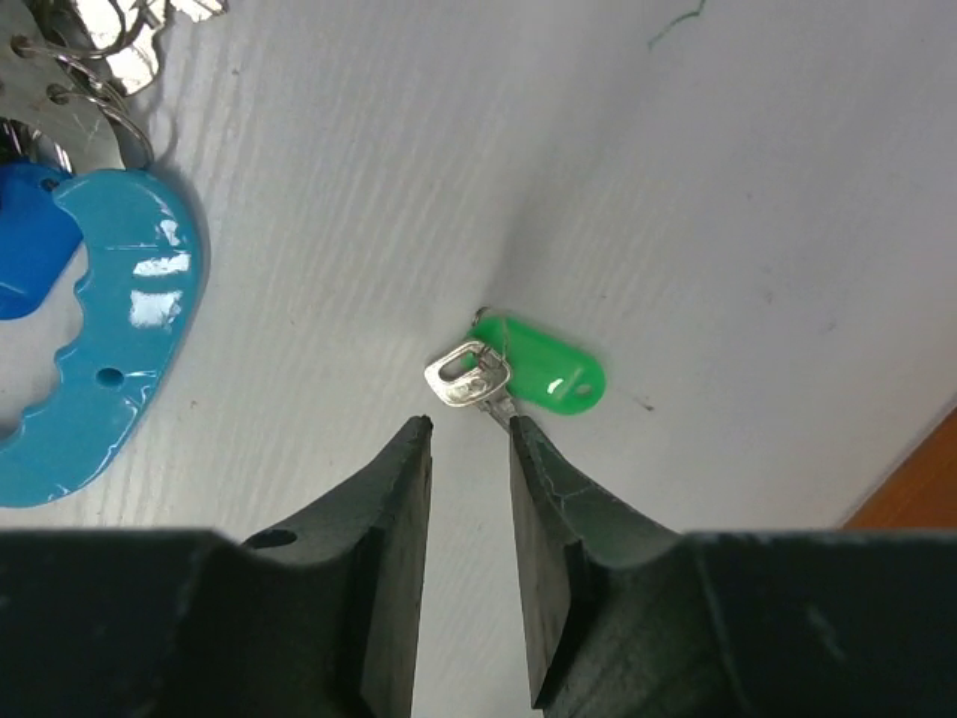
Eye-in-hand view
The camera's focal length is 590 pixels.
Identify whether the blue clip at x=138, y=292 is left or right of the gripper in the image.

left

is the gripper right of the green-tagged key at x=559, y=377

no

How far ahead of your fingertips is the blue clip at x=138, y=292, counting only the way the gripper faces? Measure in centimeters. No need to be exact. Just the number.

3

